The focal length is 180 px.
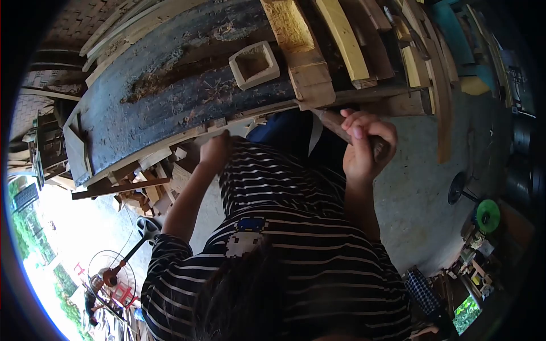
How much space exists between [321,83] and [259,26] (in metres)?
0.240

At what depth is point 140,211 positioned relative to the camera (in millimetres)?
1137

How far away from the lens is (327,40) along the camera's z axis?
1.133ft

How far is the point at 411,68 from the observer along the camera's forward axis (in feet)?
1.058

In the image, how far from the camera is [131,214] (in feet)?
4.313

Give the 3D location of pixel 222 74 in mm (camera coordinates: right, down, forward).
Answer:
(-132, -245, 380)

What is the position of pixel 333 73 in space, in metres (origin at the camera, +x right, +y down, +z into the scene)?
(0.150, -0.251, 0.383)

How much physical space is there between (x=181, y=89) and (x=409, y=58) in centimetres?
65.7

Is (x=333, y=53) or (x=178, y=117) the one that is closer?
(x=333, y=53)

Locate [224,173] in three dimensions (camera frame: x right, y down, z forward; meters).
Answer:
(-0.139, 0.005, 0.468)

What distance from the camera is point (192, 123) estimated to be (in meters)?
0.417

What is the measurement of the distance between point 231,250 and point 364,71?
17.04 inches

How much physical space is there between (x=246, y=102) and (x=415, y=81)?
1.615 feet

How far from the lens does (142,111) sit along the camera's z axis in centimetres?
40.2

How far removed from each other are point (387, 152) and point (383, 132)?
29 mm

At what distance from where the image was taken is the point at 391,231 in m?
1.373

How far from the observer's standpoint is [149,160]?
102.8 centimetres

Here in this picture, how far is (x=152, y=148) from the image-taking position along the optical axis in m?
0.520

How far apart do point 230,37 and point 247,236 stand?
0.483 m
